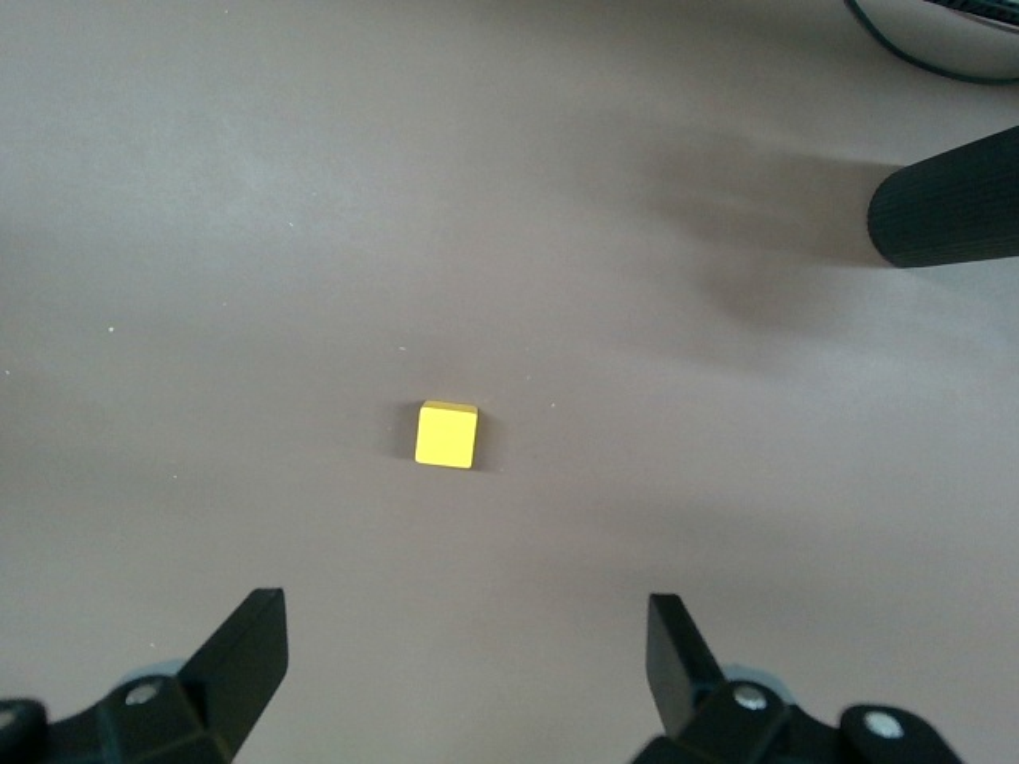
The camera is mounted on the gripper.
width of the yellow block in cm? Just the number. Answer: 4.7
